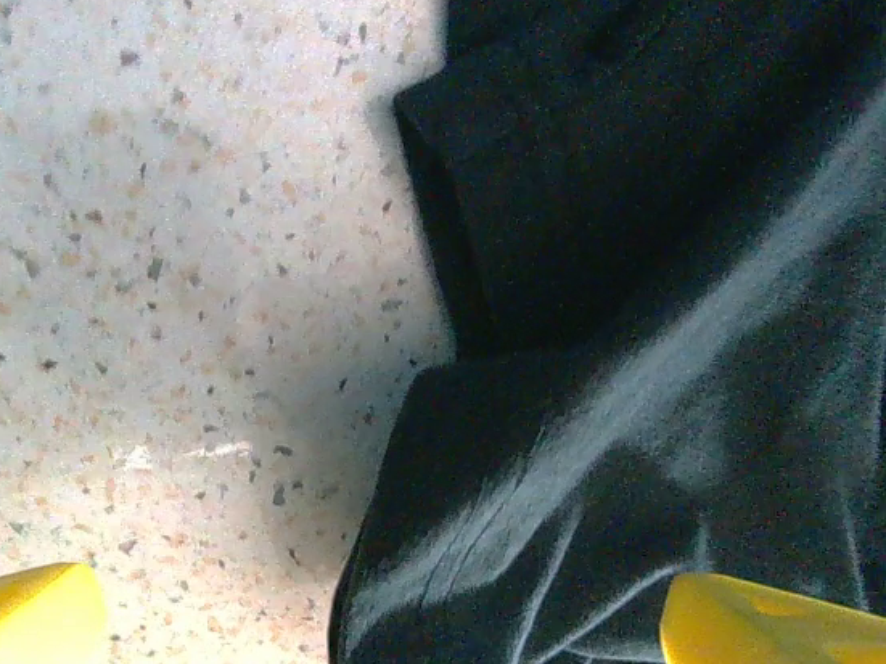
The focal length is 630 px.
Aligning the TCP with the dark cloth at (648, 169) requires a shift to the right.
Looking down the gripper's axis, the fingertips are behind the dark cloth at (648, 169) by 0.08 m.
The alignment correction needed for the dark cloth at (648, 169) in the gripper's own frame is 0.06 m right and 0.05 m up.
